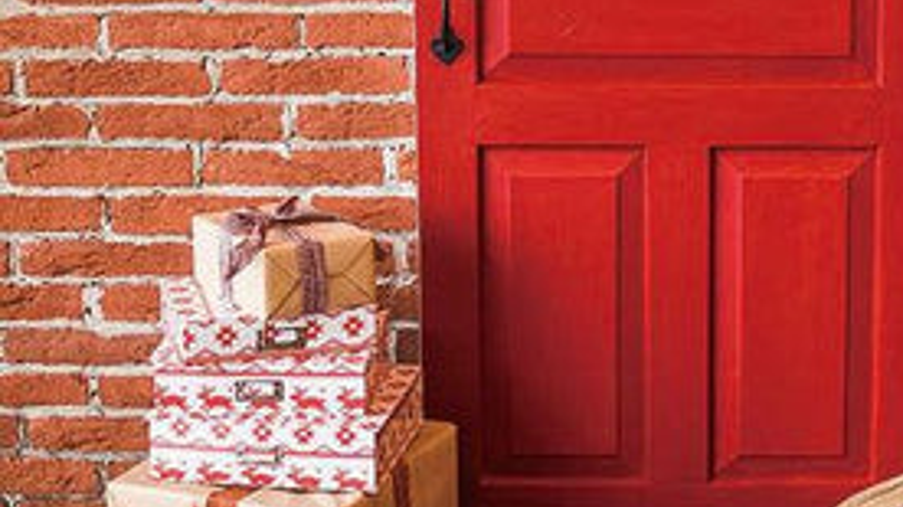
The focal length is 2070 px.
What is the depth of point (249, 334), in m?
3.229
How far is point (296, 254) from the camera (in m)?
3.242
